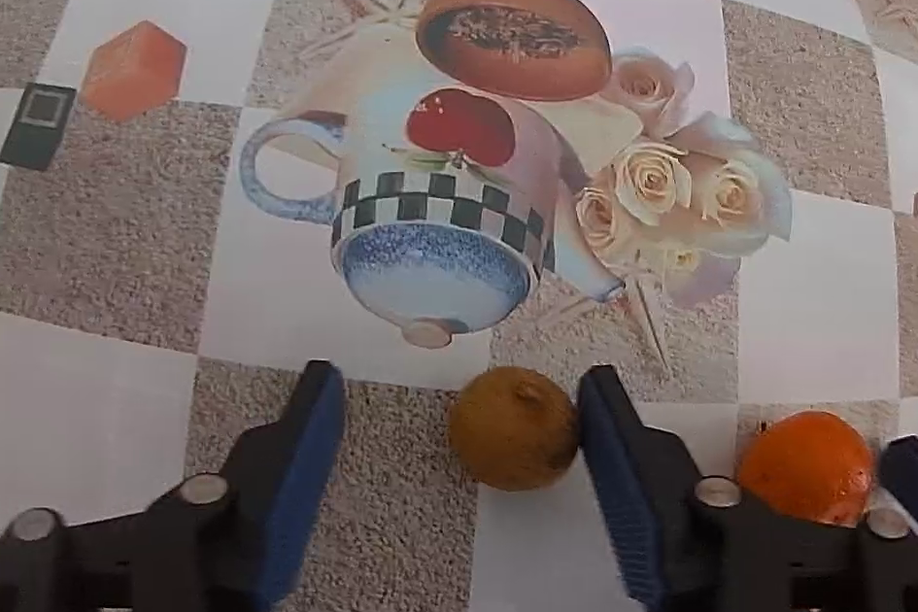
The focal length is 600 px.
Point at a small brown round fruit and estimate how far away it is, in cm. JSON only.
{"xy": [511, 423], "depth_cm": 11.2}
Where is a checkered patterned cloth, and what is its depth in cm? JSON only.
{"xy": [68, 339], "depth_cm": 12.1}
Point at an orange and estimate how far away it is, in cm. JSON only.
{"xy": [808, 466], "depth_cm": 10.6}
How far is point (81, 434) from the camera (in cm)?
11.5
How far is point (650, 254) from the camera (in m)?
0.146
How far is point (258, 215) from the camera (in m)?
0.136
